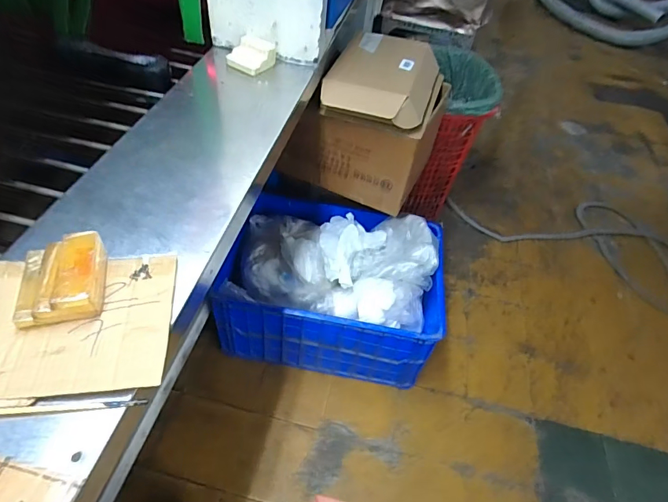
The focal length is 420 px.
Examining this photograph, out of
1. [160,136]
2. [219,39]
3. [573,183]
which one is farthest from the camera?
[573,183]

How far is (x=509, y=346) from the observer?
1.443 meters

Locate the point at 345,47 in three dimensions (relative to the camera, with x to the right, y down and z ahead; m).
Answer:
(0.030, -0.546, 1.119)

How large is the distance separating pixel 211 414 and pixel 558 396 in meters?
1.075

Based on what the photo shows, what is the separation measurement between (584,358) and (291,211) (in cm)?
113.2

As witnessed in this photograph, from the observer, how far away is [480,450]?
1203 mm

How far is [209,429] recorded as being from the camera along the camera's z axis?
1121 mm

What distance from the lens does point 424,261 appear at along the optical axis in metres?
1.184

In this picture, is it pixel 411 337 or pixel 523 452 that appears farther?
pixel 523 452

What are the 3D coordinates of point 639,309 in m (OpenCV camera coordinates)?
(1.202, 0.231, 1.640)

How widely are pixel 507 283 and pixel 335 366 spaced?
2.698ft

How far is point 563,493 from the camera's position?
1182 millimetres

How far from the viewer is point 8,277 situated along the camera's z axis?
48.4cm

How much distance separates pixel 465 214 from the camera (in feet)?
6.146

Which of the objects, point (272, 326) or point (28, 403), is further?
point (272, 326)

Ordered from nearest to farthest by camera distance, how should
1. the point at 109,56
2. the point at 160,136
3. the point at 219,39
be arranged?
the point at 160,136 < the point at 109,56 < the point at 219,39

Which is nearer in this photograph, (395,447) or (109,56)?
(109,56)

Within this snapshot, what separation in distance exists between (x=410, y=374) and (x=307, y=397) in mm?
318

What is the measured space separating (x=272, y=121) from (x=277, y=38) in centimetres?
25.1

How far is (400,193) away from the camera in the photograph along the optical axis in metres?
1.136

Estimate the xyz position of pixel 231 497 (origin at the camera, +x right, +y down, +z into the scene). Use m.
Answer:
(-0.256, 0.616, 1.046)

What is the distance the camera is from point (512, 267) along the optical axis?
1.723 metres

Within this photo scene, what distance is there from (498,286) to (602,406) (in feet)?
1.690
